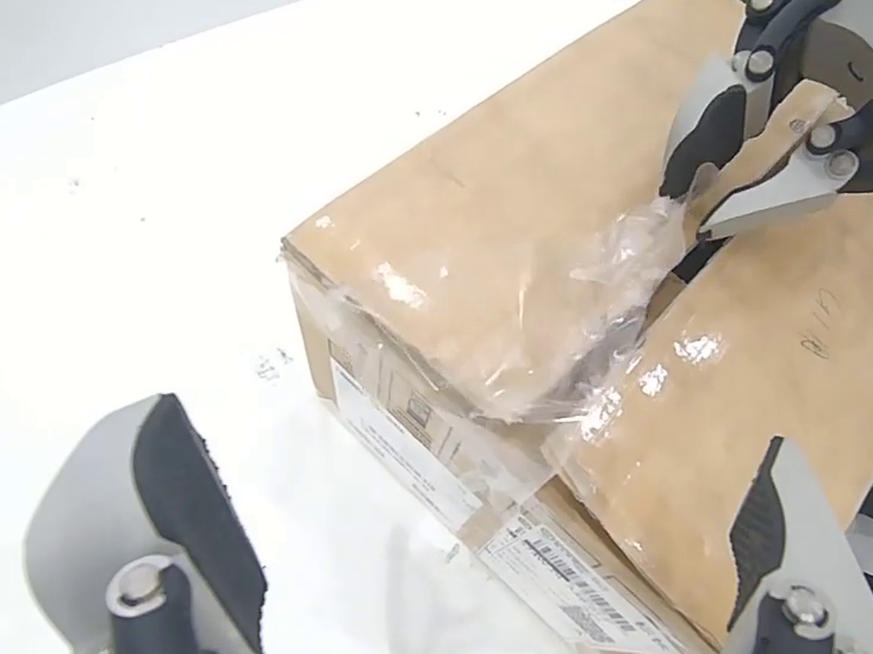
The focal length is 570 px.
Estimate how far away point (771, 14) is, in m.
0.199
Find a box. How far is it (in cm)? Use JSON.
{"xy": [497, 323], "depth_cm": 22.2}
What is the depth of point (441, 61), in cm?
49.1
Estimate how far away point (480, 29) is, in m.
0.512
